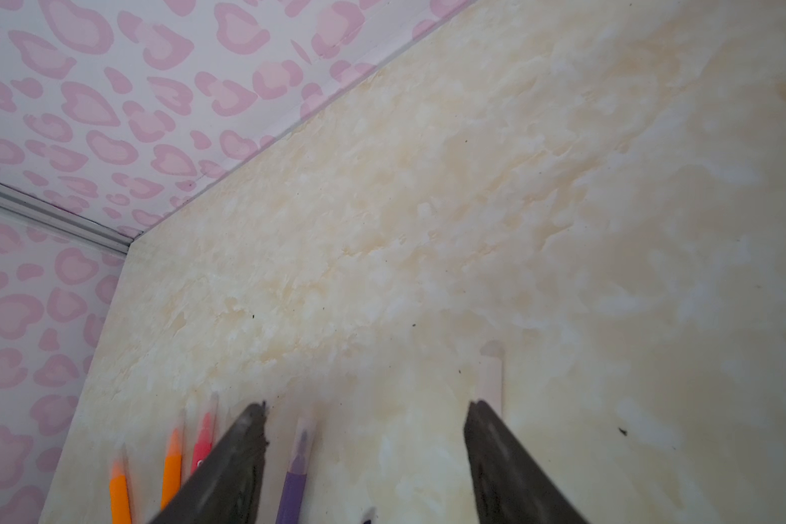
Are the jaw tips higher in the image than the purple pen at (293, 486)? Yes
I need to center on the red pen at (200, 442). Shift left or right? Left
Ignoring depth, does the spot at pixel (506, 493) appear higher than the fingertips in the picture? No
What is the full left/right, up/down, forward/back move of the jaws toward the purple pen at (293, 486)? Left by 5.1 cm, then down by 19.0 cm, then forward by 8.5 cm
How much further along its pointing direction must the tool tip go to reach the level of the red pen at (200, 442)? About 14.8 cm
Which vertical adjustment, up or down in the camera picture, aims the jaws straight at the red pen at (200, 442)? Down
